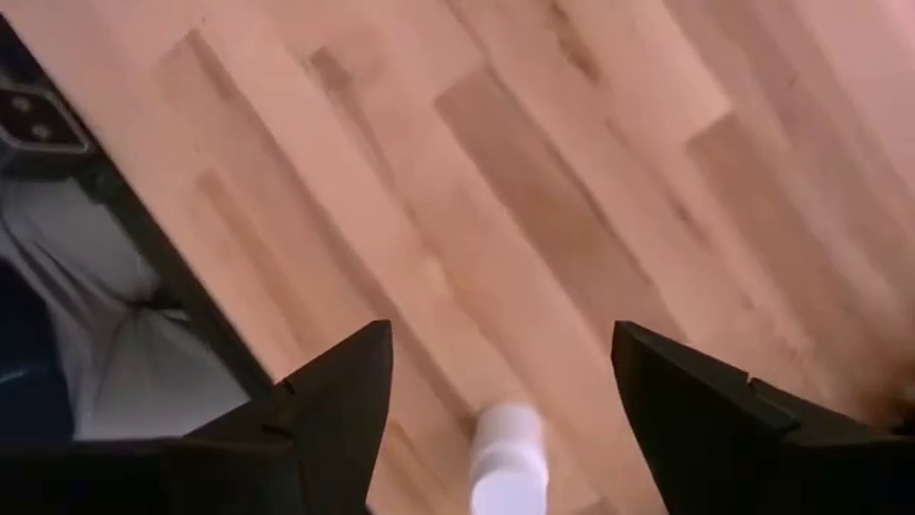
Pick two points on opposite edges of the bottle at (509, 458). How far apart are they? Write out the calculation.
Actual size ≈ 3.7 cm
Opposite edges: (472, 458), (546, 458)
Apparent size = 546 - 472 = 74 px
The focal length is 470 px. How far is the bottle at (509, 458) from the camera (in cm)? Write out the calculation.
Depth = focal length × actual size / apparent size = 470 × 3.7 / 74 = 23.5 cm
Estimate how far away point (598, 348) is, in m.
0.27
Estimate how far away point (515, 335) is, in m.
0.27
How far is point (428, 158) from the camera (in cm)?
26.6
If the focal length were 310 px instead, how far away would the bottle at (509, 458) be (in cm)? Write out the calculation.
Depth = focal length × actual size / apparent size = 310 × 3.7 / 74 = 15.5 cm
